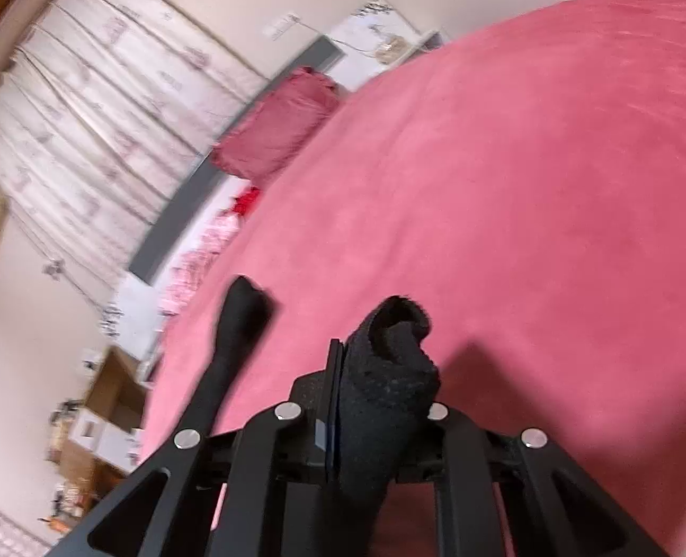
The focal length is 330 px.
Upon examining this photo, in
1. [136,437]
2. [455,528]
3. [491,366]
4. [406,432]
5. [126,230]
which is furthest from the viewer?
[126,230]

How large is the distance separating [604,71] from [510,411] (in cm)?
36.5

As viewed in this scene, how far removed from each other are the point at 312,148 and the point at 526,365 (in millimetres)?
1296

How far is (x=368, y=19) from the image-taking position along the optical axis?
4.880 ft

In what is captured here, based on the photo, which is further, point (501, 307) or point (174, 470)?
point (501, 307)

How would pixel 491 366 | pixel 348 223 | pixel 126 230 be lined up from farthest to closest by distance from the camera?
pixel 126 230
pixel 348 223
pixel 491 366

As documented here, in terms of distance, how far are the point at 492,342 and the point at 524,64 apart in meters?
0.440

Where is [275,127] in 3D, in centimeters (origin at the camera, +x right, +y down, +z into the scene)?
(-34.9, -76.6, 151.6)

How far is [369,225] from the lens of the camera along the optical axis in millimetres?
417

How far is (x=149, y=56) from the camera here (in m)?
1.296

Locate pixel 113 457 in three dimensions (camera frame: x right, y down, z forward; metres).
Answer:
(-1.206, 0.937, 1.192)

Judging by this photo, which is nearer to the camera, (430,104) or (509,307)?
(509,307)

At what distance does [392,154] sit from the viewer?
0.517 metres

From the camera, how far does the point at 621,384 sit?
0.349ft

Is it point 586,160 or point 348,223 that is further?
point 348,223

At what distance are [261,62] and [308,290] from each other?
5.640 feet

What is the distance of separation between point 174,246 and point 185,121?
2.341 ft

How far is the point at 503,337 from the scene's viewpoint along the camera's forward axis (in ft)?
0.601

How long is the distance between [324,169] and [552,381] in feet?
2.638

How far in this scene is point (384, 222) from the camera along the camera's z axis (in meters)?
0.390

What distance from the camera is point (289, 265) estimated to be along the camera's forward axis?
0.559m

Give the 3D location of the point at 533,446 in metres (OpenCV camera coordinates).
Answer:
(0.045, 0.041, 0.061)

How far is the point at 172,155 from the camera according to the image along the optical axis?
1562 mm
